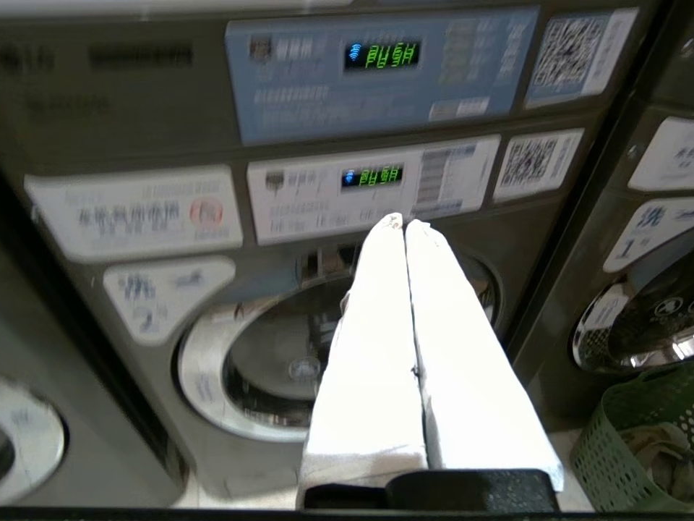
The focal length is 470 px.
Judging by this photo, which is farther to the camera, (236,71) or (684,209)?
(684,209)

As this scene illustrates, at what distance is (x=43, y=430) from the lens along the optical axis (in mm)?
755

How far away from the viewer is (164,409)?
805mm

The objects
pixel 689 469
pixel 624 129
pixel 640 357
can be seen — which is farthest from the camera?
pixel 689 469

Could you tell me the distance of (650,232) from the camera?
2.293ft

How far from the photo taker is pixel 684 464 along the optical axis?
1277 mm

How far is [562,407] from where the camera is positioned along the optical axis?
45.50 inches

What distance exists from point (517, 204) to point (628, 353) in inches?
23.07

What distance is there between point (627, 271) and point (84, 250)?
0.789 meters

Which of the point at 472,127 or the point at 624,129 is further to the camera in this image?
the point at 624,129

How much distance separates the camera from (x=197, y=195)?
1.591 feet

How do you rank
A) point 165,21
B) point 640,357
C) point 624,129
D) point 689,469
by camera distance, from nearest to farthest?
1. point 165,21
2. point 624,129
3. point 640,357
4. point 689,469

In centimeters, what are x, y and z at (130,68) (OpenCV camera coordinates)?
(-17.1, -15.2, 38.2)

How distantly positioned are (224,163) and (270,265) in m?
0.156

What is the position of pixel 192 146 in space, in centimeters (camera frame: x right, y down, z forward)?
(-14.1, -10.5, 44.2)

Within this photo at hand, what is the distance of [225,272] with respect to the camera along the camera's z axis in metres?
0.573

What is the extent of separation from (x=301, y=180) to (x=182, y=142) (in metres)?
0.121

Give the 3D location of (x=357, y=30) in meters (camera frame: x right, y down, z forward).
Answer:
(0.009, -0.192, 0.398)

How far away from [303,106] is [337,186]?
10.3 centimetres

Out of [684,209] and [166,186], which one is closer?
[166,186]

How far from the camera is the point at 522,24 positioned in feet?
1.416

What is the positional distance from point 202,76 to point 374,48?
14.7 centimetres

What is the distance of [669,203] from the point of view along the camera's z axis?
658mm
